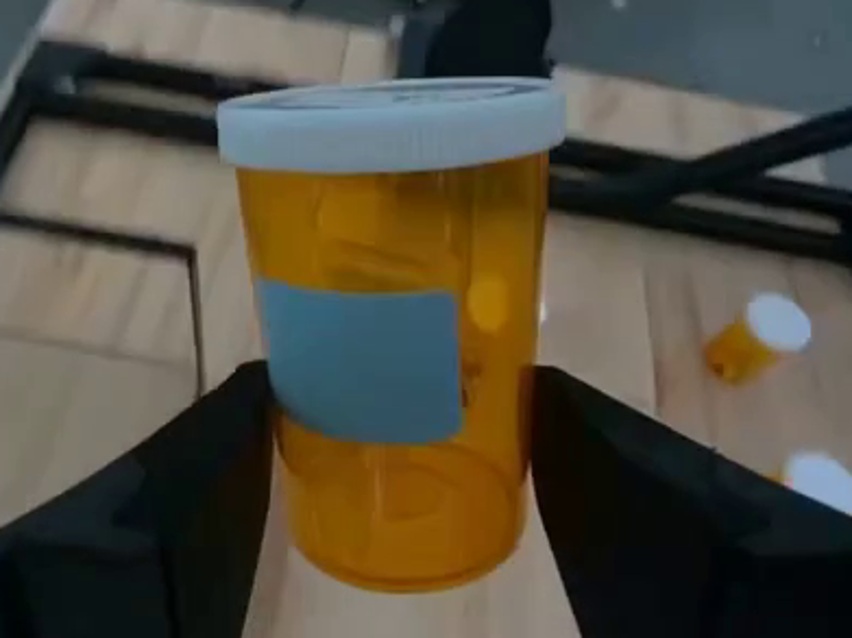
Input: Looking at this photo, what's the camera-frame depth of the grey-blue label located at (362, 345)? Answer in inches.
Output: 3.4 inches from the camera.
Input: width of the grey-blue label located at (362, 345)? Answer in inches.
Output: Something like 1.0 inches.
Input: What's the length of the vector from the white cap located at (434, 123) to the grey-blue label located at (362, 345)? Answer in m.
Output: It's about 0.028 metres.
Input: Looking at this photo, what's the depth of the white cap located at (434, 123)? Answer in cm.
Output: Roughly 7.5 centimetres from the viewpoint.
